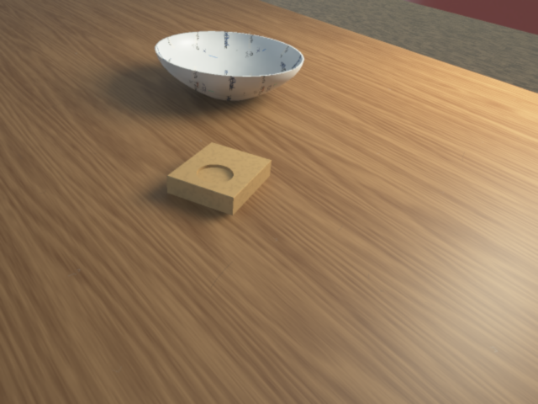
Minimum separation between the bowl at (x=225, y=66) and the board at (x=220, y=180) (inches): 3.8 in
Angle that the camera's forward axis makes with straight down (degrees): 56 deg
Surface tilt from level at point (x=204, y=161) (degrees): 2 deg
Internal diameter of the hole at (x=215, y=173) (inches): 1.2 in
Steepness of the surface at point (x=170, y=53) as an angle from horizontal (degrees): 50 deg
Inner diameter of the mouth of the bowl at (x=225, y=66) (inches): 6.9 in
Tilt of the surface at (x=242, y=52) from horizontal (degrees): 44 deg
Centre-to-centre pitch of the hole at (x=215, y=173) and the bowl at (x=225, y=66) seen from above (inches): 9.3 in
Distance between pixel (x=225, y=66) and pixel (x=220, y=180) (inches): 11.6 in
